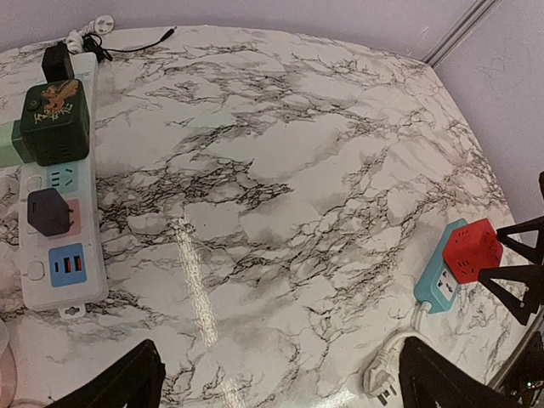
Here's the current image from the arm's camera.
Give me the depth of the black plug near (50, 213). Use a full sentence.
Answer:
From the lens, the black plug near (50, 213) is about 176 millimetres away.
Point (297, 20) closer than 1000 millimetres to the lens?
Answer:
yes
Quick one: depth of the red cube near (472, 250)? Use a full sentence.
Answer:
The red cube near (472, 250) is at a depth of 291 millimetres.
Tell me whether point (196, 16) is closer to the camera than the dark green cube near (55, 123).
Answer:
no
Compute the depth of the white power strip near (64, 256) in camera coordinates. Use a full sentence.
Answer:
Seen from the camera, the white power strip near (64, 256) lies at a depth of 195 millimetres.
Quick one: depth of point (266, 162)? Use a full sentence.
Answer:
Along the camera's viewing axis, point (266, 162) is 335 millimetres out.
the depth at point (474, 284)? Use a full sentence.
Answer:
Point (474, 284) appears at a camera distance of 387 millimetres.
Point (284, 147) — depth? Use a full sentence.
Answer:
Point (284, 147) has a depth from the camera of 353 millimetres.
